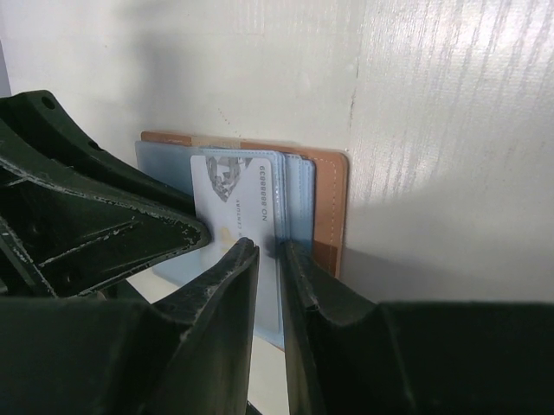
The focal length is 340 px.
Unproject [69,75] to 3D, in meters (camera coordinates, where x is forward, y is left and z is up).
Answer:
(0.309, 0.193, 0.121)

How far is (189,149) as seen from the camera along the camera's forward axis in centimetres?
18.4

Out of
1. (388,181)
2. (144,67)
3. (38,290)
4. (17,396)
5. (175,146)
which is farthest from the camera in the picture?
(144,67)

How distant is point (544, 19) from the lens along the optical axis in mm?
83

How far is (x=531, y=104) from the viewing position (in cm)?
8.8

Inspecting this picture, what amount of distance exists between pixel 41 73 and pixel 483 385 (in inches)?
18.54

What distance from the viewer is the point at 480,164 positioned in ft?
0.33

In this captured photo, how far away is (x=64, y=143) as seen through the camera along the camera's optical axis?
17.0 centimetres

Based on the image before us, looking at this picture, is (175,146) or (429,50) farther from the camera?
(175,146)

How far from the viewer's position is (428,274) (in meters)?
0.12

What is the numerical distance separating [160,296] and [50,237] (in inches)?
5.40

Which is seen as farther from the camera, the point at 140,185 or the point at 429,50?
the point at 140,185

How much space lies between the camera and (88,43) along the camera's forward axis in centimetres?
26.5

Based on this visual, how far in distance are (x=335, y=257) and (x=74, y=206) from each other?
0.12m

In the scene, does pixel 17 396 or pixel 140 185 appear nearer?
pixel 17 396

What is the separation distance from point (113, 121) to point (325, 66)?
0.20 meters

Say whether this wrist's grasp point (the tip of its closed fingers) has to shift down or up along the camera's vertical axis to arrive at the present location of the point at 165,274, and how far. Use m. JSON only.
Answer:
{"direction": "down", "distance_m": 0.031}

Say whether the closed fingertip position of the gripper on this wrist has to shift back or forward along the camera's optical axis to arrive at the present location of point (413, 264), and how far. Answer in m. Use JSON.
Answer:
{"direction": "back", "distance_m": 0.029}

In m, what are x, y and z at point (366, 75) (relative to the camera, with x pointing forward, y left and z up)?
(0.116, -0.031, 0.045)

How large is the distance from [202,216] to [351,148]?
0.307ft

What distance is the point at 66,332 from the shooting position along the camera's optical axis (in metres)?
0.03

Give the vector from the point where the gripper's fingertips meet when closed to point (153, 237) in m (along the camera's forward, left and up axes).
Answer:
(0.017, 0.059, 0.003)

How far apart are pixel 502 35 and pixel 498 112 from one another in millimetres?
20

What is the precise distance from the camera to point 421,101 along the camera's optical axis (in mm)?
106

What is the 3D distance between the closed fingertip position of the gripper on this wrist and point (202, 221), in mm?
52

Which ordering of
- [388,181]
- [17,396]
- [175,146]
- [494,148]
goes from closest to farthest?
[17,396] < [494,148] < [388,181] < [175,146]

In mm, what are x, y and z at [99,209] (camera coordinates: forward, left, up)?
(157, 83, -2)
